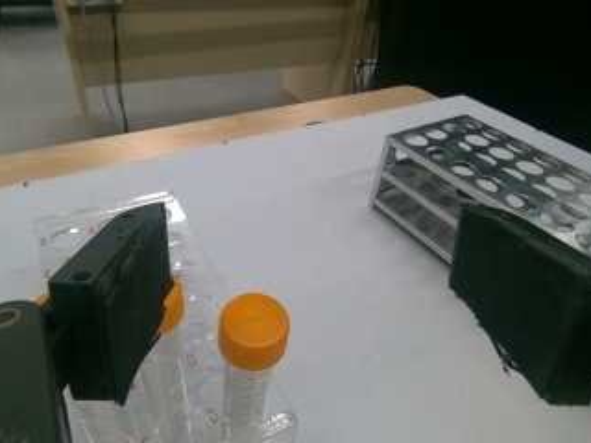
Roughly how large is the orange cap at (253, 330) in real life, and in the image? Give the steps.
True size ≈ 2.2 cm
Opposite edges: (253, 294), (253, 370)
Size in the image = 370 - 294 = 76 px
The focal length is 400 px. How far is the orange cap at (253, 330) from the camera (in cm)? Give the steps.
Distance from the camera = focal length * true size / size in the image = 400 * 2.2 / 76 = 11.6 cm
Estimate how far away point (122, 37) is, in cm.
136.3
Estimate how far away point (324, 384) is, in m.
0.232
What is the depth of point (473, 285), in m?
0.092
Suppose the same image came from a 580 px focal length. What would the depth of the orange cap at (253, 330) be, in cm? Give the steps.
Distance from the camera = focal length * true size / size in the image = 580 * 2.2 / 76 = 16.8 cm
